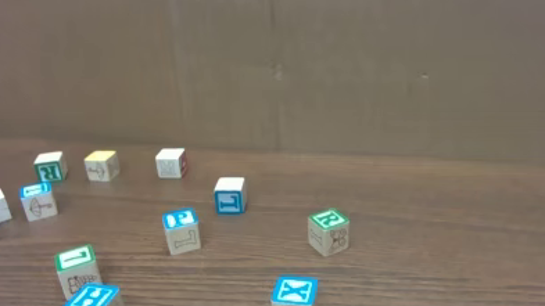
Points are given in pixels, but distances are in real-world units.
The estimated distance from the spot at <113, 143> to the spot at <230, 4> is two hundred ninety-seven millimetres.
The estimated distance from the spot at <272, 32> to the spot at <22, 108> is four hundred forty-seven millimetres.
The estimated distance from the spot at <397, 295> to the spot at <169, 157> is three hundred thirty-five millimetres.
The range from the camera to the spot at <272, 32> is five hundred ninety millimetres.
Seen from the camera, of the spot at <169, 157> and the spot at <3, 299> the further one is the spot at <169, 157>.
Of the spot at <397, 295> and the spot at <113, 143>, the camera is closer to the spot at <397, 295>.
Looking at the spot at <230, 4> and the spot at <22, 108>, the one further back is the spot at <22, 108>.
